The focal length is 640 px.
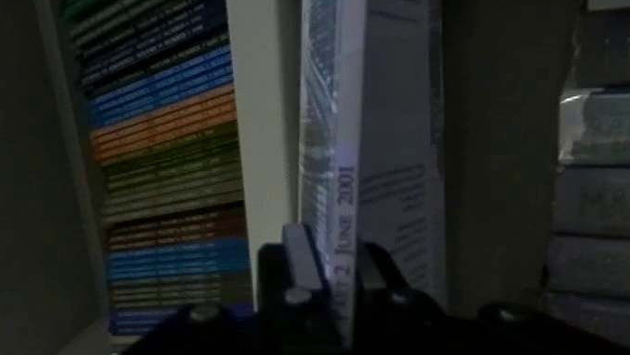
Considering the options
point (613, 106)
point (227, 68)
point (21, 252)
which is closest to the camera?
point (613, 106)

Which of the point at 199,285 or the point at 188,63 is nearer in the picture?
the point at 188,63

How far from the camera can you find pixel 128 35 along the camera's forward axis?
17.91 inches

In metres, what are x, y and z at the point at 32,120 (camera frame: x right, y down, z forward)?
(-0.305, -0.062, 0.652)

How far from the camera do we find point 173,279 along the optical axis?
0.522 metres

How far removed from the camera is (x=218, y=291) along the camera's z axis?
503mm

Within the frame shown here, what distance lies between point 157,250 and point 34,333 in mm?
286

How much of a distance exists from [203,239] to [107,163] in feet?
0.352

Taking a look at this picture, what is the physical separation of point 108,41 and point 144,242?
6.70 inches

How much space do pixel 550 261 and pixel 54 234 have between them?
527 mm

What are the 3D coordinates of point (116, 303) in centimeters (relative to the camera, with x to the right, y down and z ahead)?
(-18.1, 11.5, 56.2)

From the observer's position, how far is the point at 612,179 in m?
0.380

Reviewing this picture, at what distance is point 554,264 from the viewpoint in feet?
1.364

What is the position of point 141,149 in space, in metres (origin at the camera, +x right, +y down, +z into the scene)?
(-0.139, -0.022, 0.497)

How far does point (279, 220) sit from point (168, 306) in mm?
268

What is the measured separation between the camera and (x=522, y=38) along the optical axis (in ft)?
1.716

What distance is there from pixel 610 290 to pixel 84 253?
572 mm

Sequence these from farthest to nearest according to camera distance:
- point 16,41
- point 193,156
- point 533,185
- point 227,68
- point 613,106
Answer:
point 16,41, point 533,185, point 193,156, point 227,68, point 613,106

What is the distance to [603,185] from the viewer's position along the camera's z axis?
0.384 m

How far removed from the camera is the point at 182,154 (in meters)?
0.483

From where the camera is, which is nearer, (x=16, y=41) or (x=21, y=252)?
(x=16, y=41)

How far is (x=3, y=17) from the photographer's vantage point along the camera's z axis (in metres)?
0.602

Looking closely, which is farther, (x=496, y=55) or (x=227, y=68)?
(x=496, y=55)
